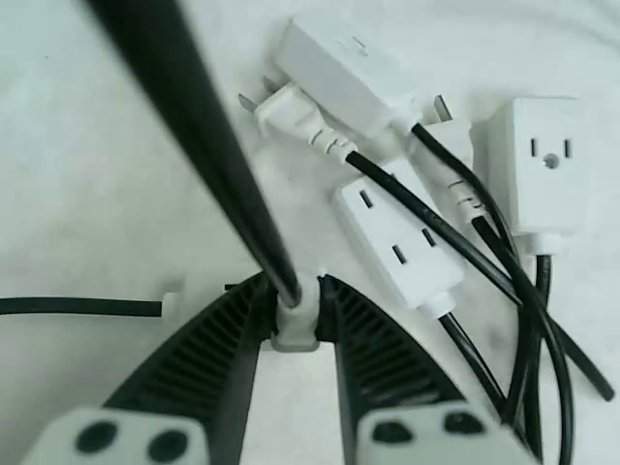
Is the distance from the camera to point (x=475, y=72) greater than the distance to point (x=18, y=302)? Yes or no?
yes

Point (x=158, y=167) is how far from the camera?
6.5in

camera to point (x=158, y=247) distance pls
6.2in

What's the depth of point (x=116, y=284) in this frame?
6.1in

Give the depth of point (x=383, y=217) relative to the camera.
5.8in

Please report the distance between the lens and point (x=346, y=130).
6.4in

